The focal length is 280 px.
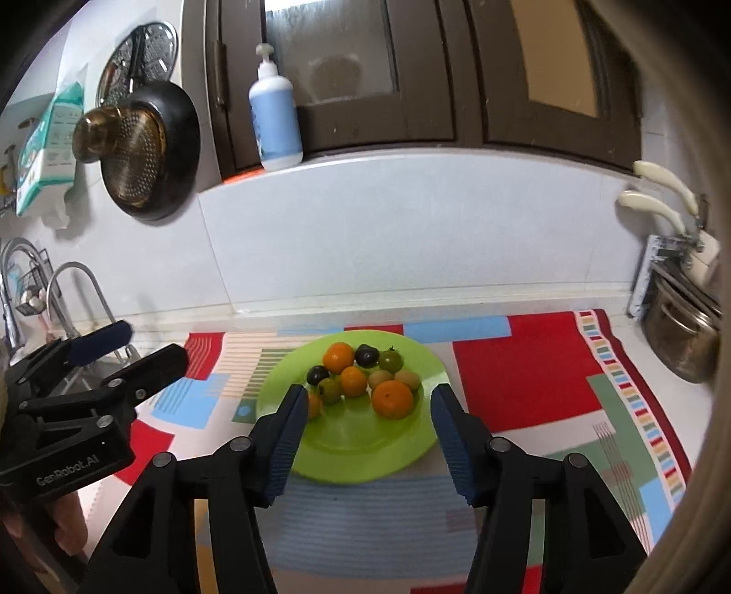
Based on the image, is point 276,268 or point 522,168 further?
point 276,268

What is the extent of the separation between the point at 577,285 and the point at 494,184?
0.749ft

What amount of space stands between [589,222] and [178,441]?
0.641 metres

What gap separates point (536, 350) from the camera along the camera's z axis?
33.5cm

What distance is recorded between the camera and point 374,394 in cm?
27.7

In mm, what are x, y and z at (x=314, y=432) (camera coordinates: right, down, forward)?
(-59, 125, 274)

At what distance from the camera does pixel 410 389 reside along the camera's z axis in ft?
0.963

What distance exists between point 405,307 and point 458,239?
0.392 ft

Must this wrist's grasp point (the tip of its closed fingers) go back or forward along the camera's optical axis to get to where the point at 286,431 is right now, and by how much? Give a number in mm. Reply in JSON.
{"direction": "back", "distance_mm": 39}

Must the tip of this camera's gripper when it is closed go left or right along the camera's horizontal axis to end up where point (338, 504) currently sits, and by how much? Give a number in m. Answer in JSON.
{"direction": "left", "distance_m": 0.029}

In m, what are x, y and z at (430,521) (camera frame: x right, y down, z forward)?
(0.051, 0.174, 0.186)

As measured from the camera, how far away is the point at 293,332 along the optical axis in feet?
1.351

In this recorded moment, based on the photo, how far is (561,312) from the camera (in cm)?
37.2

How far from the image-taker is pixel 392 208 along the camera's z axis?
13.02 inches

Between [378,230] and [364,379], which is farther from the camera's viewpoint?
[378,230]

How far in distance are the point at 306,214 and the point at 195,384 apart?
0.293m

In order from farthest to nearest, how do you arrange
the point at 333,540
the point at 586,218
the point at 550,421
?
1. the point at 586,218
2. the point at 550,421
3. the point at 333,540

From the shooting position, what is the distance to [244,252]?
0.371 meters

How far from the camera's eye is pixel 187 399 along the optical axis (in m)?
0.328

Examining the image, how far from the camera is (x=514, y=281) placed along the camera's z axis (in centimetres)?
37.6

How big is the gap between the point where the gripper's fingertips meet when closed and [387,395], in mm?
147

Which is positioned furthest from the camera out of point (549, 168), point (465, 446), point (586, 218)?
point (586, 218)

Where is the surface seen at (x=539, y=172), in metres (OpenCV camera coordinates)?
(0.221, -0.185, 0.284)

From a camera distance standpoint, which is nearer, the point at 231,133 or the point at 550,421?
the point at 550,421

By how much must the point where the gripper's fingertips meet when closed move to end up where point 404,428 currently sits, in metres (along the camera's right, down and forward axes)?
(0.033, 0.078, 0.136)

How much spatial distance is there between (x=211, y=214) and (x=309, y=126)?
0.619 feet

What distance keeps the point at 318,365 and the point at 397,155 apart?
0.886 feet
